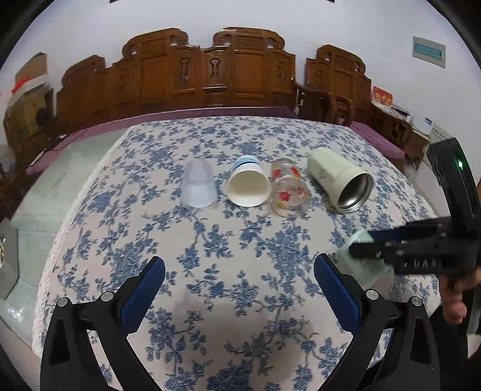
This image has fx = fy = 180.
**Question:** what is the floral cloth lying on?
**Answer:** the table

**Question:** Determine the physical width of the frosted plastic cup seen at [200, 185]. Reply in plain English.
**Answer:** To grasp the frosted plastic cup seen at [200, 185], the gripper must open about 0.06 m.

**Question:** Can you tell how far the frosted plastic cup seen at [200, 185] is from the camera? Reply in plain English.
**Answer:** From where the picture was taken, the frosted plastic cup seen at [200, 185] is about 0.29 m away.

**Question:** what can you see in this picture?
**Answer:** a table with a floral cloth, some cups and containers, a carved wooden bench, a cardboard box, black gripper parts and a hand

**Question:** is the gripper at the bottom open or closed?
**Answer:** open

